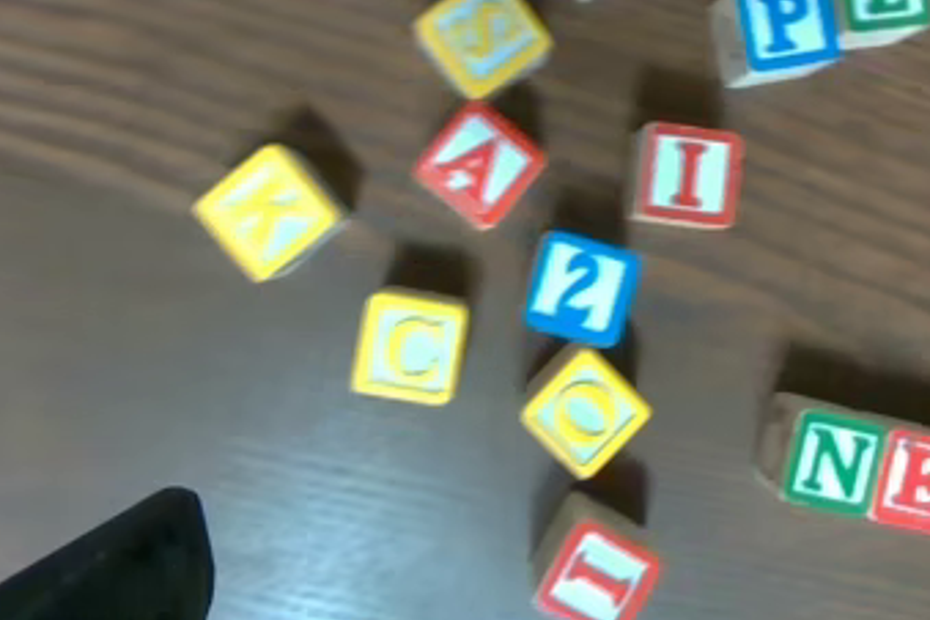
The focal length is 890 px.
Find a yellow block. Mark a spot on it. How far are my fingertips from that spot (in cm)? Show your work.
Where the fingertips would meet: pixel (567, 543), depth ≈ 9.5 cm
Yellow block: pixel (270, 212), depth ≈ 26.1 cm
Ahead = object depth − fingertip depth = 26.1 − 9.5 = 16.6 cm
Right of the fingertips ≈ -8.9 cm
Down from the fingertips ≈ -3.8 cm
Distance = √(ahead² + right² + down²) = √(16.6² + (-8.9)² + (-3.8)²) = 19.2 cm
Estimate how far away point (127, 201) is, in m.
0.29
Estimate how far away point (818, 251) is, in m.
0.31
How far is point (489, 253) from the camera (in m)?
0.30
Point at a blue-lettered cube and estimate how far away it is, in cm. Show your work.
Pixel: (775, 20)
Edges: (715, 37), (834, 17)
Size in pixels = √((834 − 715)² + (37 − 17)²) = 121 px
Real size ≈ 3.8 cm
Distance = focal length × real size ÷ size in pixels = 890 × 3.8 ÷ 121 = 28.0 cm
